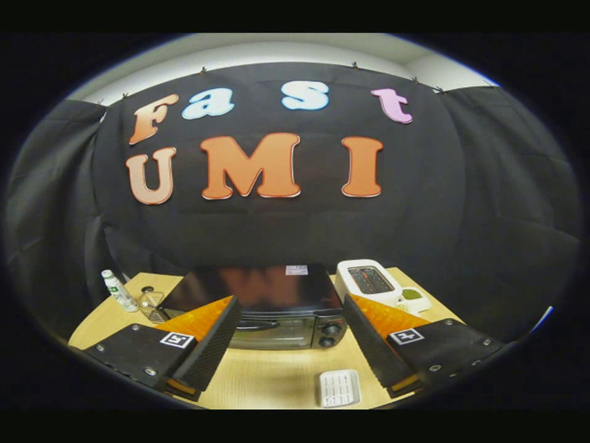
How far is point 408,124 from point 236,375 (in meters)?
1.13

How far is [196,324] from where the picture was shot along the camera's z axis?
0.311ft

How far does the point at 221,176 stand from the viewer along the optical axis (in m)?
0.69

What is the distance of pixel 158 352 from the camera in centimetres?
5.2

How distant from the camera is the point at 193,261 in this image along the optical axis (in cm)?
77.4

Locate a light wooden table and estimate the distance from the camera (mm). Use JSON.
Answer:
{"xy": [267, 378], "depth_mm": 293}

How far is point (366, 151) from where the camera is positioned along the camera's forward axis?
696 millimetres

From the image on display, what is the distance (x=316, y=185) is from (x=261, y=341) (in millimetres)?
591

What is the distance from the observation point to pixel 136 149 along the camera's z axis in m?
0.64

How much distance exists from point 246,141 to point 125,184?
634 millimetres

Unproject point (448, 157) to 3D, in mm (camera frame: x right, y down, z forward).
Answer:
(735, -362, 702)

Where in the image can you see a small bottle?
(118, 290)

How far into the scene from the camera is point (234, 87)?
60.6 centimetres

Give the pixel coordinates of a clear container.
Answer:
(153, 303)

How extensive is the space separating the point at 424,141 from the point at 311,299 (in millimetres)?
864

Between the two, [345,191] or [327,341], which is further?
[345,191]

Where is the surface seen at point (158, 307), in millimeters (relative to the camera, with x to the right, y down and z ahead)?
(-261, 184, 284)

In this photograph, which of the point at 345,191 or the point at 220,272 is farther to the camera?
the point at 345,191

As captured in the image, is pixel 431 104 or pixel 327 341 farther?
pixel 431 104

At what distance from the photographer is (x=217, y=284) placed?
413mm
